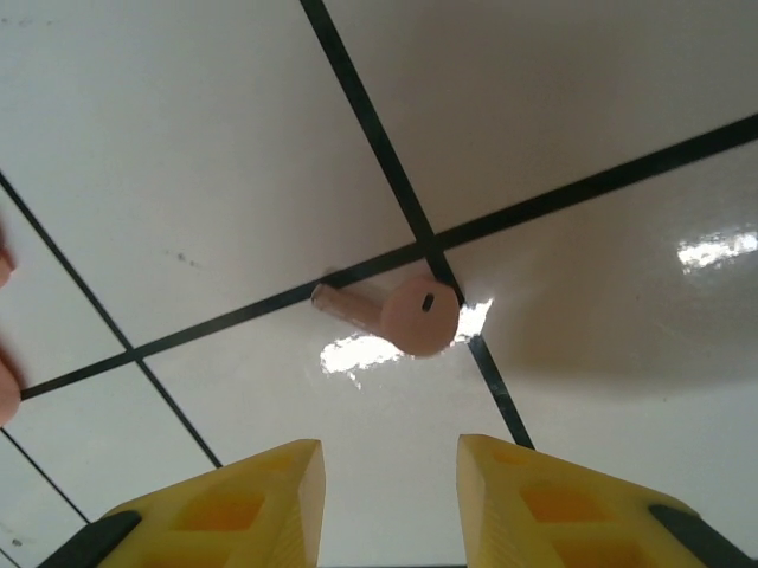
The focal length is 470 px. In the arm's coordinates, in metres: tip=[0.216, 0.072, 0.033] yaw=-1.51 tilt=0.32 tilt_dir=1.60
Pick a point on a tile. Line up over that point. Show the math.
Tile: at (506, 99)
Going straight down, the gripper lands at: (418, 390)
Error right in the image ≈ 0.015 m
Error up in the image ≈ 0.065 m
Image right, in the arm's axes = (cos(yaw), sin(yaw)) = (cos(-1.51), sin(-1.51)) = (0.061, -0.998)
Image up, in the arm's axes = (-sin(yaw), cos(yaw)) = (0.998, 0.061)
Move = error right × image right + error up × image up = 0.015 × (0.061, -0.998) + 0.065 × (0.998, 0.061) = (0.066, -0.011) m
Target = tip + move = (0.216, 0.072) + (0.066, -0.011) = (0.282, 0.061) m
Length of the move = √(0.066² + (-0.011)²) = 0.067 m
Lined up before moving (within 0.02 m)? 0.067 ≥ 0.02, so no
